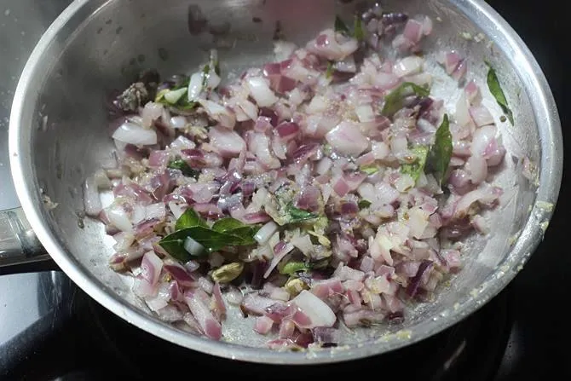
[request] How much distance separates the camera from the white onion piece at (135, 135)?
[reply] About 431 millimeters
[request] camera distance: the chopped red onion at (203, 315) less than pixel (315, 76)? Write 1 for yes and 0 for no.
[reply] 1
[request] Give me the range from the camera to the purple onion piece at (418, 278).
[reply] About 387 millimeters
[request] Is the camera more than 950 millimeters away from pixel (56, 36)? Write 1 for yes and 0 for no.
[reply] 0
